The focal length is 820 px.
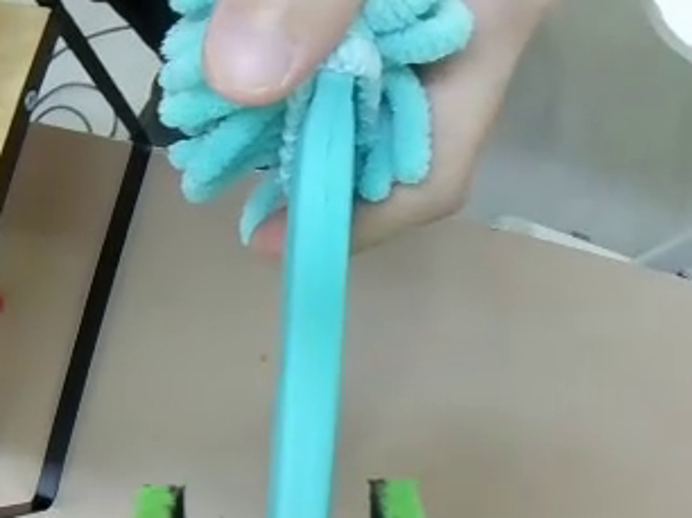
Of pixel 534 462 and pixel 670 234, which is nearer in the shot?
pixel 534 462

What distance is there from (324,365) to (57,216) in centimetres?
33.1

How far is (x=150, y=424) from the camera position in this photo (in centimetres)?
40.7

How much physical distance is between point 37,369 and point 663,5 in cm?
43.0

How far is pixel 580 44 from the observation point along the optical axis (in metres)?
1.408

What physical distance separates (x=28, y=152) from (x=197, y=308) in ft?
0.443

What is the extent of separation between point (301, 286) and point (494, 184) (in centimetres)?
125.0

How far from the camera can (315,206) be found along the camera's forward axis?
14.0cm

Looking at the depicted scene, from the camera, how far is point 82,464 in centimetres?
40.2

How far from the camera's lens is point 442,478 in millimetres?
407

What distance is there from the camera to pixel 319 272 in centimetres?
13.9

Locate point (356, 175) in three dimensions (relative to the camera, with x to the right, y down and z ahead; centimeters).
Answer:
(0.2, -1.6, 15.4)

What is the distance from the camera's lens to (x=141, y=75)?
4.347 ft

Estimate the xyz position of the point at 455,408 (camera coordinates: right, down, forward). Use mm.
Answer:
(58, 76, 414)

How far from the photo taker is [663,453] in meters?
0.412

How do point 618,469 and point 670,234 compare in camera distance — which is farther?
point 670,234

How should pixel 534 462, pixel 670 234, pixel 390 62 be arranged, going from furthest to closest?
pixel 670 234 → pixel 534 462 → pixel 390 62

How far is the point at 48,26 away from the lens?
0.918 ft

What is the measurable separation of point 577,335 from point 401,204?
0.944 ft

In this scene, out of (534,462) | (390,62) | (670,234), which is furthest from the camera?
(670,234)

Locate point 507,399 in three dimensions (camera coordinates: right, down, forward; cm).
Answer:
(8.5, 7.2, 41.5)

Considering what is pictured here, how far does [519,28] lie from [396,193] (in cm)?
4.2
